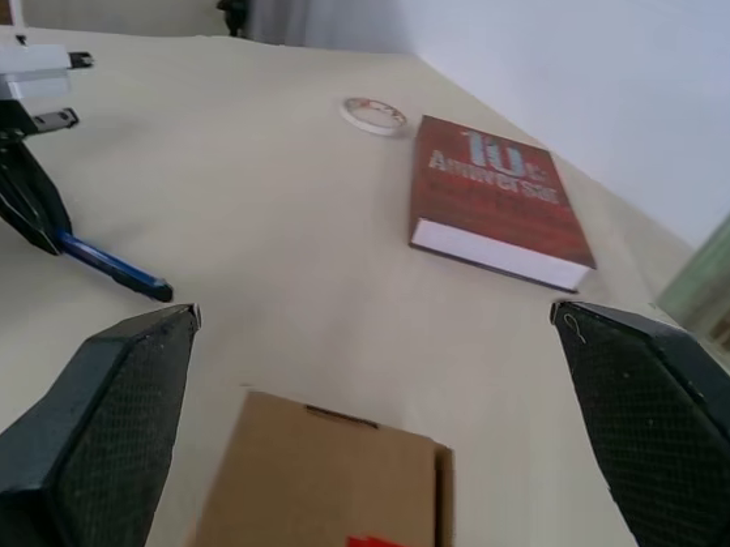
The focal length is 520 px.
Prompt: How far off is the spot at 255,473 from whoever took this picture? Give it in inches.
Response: 8.2 in.

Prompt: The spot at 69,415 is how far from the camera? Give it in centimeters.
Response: 6.0 cm.

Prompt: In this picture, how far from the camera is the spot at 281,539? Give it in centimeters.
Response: 18.9 cm.

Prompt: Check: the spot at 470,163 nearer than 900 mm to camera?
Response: Yes.

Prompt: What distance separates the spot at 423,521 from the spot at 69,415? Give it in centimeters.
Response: 18.5 cm.

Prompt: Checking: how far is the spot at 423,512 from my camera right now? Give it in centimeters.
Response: 21.5 cm.

